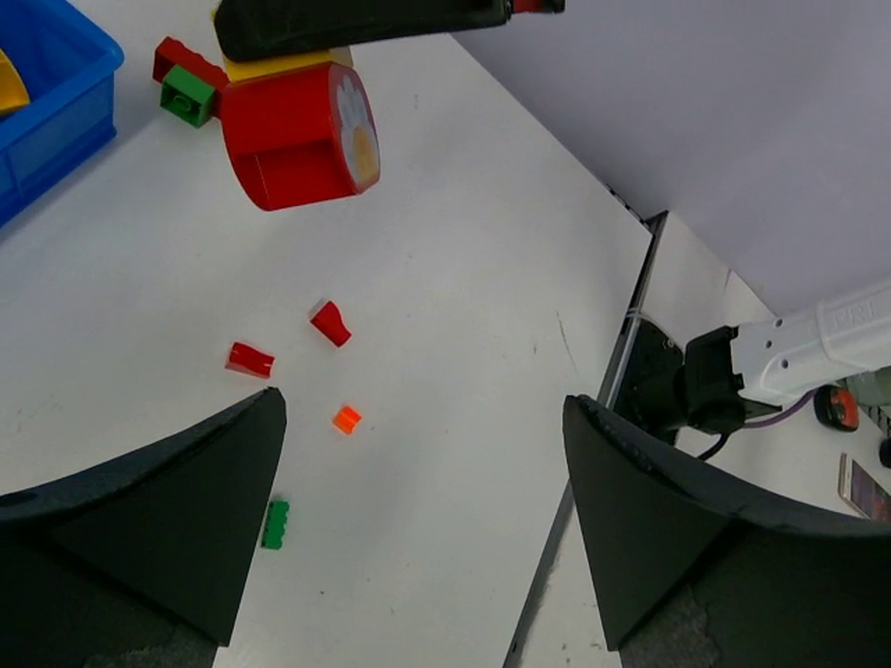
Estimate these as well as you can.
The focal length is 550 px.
The fingertips would draw even with the red lego located at <329, 323> after a forward move of 19.9cm.
The fingertips would draw even with the green brick located at <187, 96> after a forward move of 32.0cm.
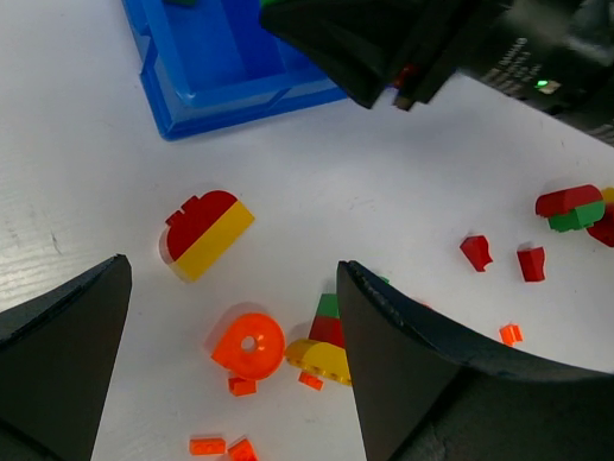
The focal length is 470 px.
The fingertips would draw even with the orange round lego located at <249, 351> after a forward move of 5.8cm.
